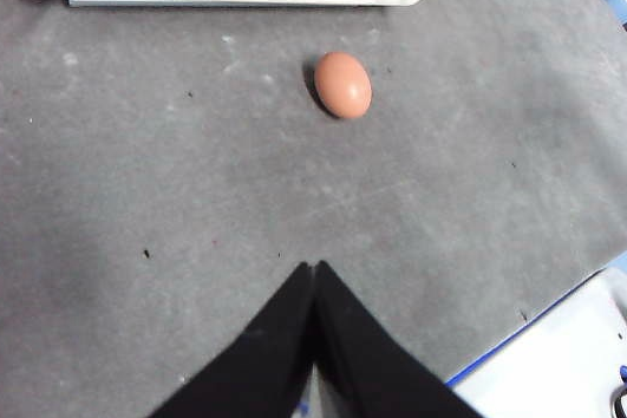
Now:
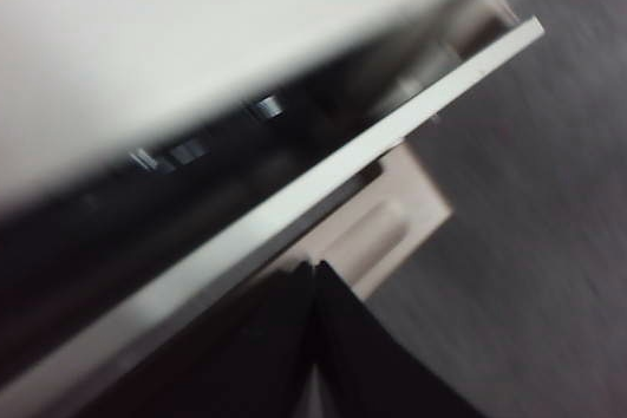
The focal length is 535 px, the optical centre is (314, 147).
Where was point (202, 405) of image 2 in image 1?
on the gripper
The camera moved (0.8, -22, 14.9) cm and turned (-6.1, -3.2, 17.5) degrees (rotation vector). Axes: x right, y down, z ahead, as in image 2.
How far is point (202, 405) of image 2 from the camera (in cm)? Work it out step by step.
Match in image 1: it moves with the camera, so can't triangulate
Depth ~ 7.1 cm
